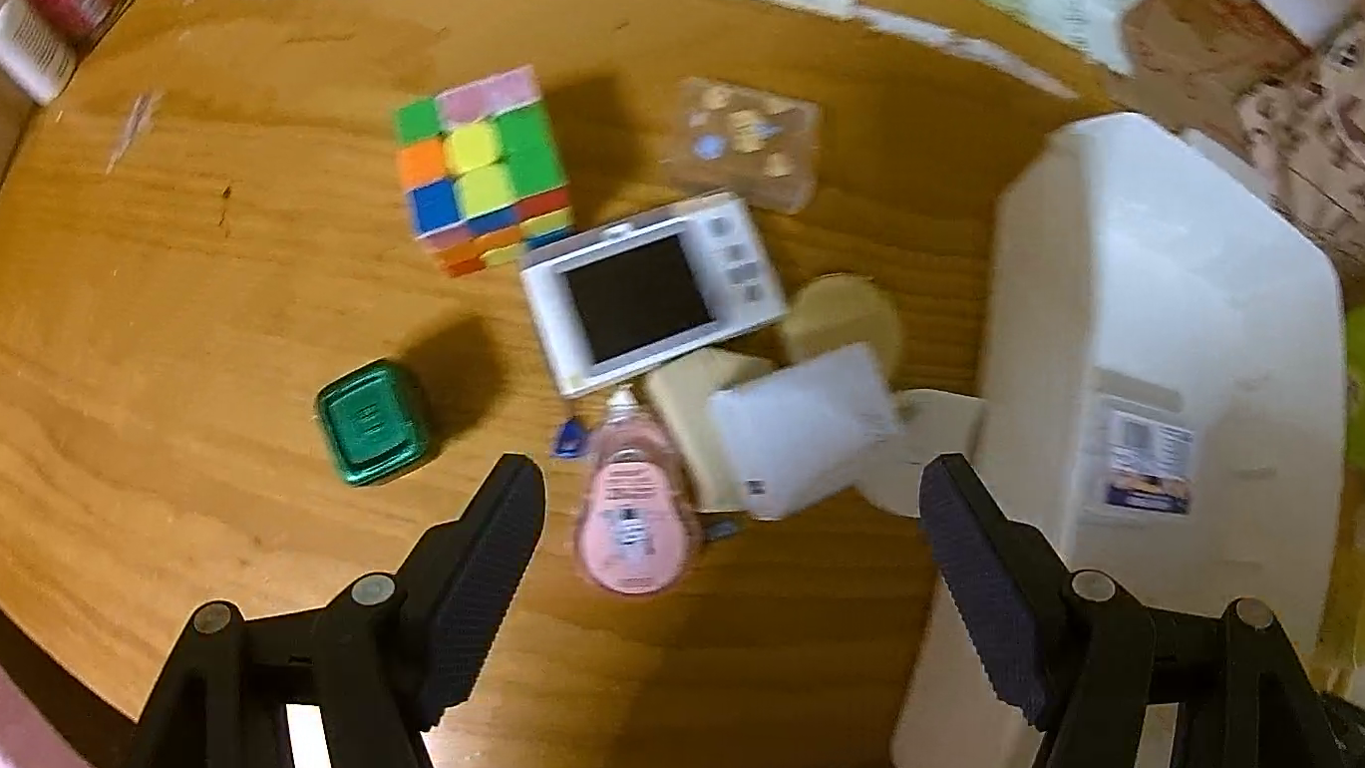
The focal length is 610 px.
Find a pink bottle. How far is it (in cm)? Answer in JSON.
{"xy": [633, 515], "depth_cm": 20.8}
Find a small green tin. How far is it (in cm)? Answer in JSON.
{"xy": [372, 425], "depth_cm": 17.8}
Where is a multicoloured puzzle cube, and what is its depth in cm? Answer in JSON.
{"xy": [482, 166], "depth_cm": 19.2}
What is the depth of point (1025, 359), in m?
0.22
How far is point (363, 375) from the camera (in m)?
0.18
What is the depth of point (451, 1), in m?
0.26
